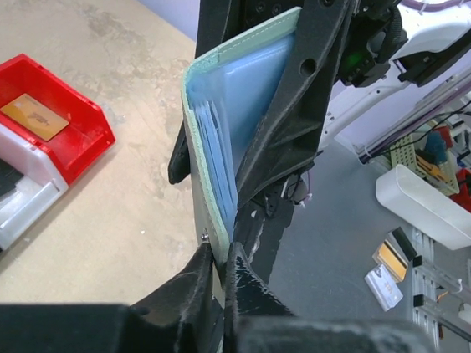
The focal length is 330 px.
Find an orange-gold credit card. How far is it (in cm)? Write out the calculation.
Position in the image: (25, 109)
Opposite edges: (11, 101), (59, 132)
Apparent span = sqrt((59 - 11)^2 + (132 - 101)^2) = 57 px
Physical span ≈ 8.9 cm
Depth = focal length * physical span / apparent span = 330 * 8.9 / 57 = 51.5 cm
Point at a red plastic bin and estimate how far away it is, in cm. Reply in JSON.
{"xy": [87, 136], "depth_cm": 56.6}
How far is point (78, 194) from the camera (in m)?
0.521
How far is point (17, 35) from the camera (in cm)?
59.5
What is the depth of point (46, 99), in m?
0.543
